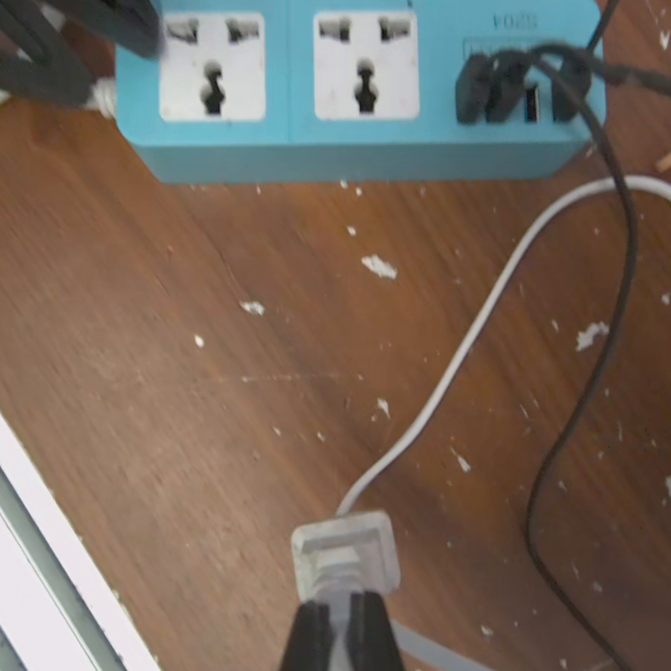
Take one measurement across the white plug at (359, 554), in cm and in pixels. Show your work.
Physical size ≈ 2.2 cm
Opposite edges: (295, 564), (395, 550)
Size in the image = √((395 - 295)² + (564 - 550)²) = 101 px
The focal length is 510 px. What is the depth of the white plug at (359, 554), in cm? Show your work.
Distance from the camera = focal length · physical size / size in the image = 510 · 2.2 / 101 = 11.1 cm
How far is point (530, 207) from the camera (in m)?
0.192
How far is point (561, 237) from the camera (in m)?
0.192
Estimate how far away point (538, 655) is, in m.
0.181
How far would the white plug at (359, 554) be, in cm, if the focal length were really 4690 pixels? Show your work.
Distance from the camera = focal length · physical size / size in the image = 4690 · 2.2 / 101 = 102.2 cm
